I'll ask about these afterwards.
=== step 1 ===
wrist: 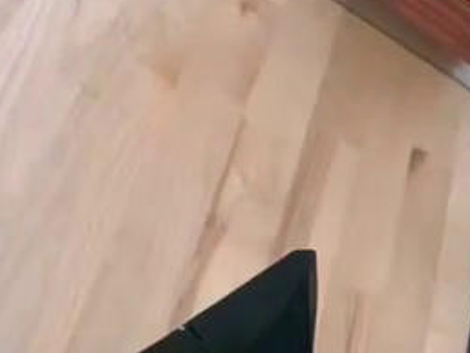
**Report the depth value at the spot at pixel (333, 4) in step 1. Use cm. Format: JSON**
{"result_cm": 46.3}

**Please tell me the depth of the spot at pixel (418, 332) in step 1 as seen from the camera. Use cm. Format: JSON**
{"result_cm": 41.5}

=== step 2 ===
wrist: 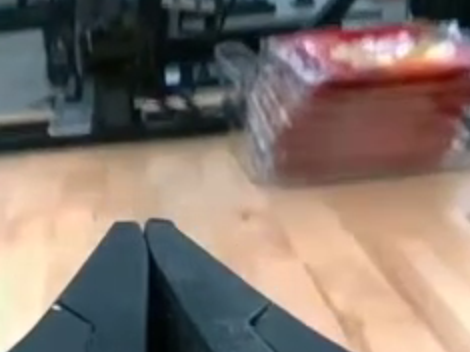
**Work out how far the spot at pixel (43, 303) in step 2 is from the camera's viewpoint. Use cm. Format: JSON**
{"result_cm": 43.7}

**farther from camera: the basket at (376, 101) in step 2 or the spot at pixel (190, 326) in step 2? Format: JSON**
{"result": "basket at (376, 101) in step 2"}

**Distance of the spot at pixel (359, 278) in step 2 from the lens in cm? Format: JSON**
{"result_cm": 47.1}

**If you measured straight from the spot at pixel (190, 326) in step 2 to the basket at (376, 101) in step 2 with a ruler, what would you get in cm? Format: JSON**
{"result_cm": 54.4}

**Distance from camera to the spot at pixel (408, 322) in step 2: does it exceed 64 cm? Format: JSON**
{"result": false}

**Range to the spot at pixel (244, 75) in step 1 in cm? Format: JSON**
{"result_cm": 41.0}

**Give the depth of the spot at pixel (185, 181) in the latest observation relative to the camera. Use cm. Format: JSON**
{"result_cm": 64.3}

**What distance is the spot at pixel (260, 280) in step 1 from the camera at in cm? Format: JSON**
{"result_cm": 9.2}

